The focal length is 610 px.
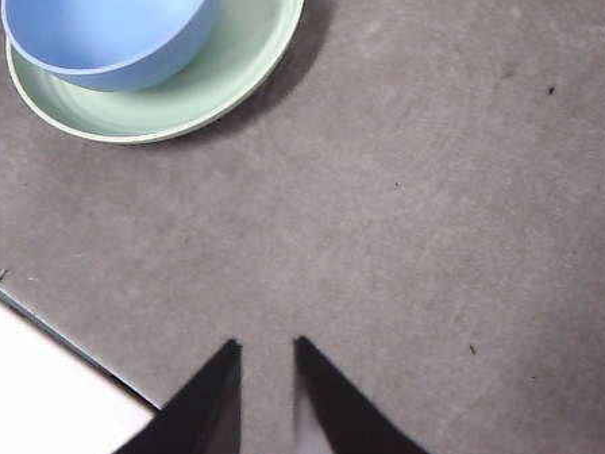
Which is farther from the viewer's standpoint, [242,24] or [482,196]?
[242,24]

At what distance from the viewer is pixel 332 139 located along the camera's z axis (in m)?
0.351

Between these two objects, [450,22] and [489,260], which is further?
[450,22]

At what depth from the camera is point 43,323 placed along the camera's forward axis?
346mm

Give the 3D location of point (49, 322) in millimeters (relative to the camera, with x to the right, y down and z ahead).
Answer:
(-145, 55, 343)

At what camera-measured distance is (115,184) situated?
1.210 ft

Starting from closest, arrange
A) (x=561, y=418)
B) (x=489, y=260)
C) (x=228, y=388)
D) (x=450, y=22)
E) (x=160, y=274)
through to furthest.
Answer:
(x=228, y=388), (x=561, y=418), (x=489, y=260), (x=160, y=274), (x=450, y=22)

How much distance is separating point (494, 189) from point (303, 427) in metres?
0.248

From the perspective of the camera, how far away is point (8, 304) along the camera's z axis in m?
0.358

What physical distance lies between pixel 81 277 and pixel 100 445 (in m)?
0.094

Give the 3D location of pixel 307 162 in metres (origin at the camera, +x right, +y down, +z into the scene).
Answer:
(0.003, -0.037, 0.348)

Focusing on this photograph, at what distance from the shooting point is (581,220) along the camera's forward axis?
316 millimetres

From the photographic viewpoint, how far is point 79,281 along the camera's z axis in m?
0.349

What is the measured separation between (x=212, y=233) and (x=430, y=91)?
14.8 cm

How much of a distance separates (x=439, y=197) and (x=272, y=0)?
6.52 inches

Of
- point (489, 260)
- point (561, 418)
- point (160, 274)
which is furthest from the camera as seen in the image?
point (160, 274)

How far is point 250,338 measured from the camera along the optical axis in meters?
0.321

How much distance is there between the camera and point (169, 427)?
86mm

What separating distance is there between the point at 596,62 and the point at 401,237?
0.477 ft

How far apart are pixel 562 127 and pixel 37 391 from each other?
0.318 m

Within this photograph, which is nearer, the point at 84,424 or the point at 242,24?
the point at 84,424

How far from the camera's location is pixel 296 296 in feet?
1.065

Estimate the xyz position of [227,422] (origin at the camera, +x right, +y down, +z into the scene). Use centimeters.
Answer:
(-1.2, 3.2, 9.9)
